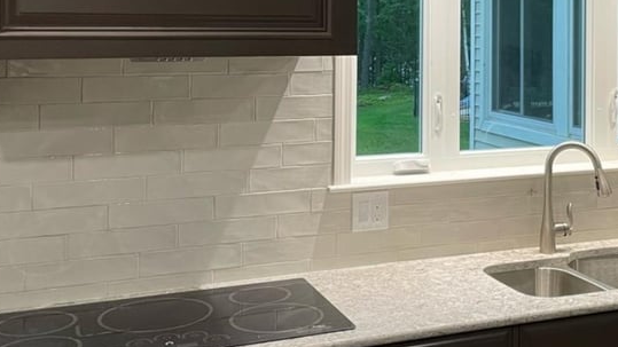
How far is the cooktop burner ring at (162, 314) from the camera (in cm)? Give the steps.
Edges: (96, 322), (213, 309)
True span ≈ 30.8 cm
Span in pixels = √((213 − 96)² + (322 − 309)²) = 118 px
Focal length ≈ 900 px
Distance = focal length × true span / span in pixels = 900 × 30.8 / 118 = 234.9 cm
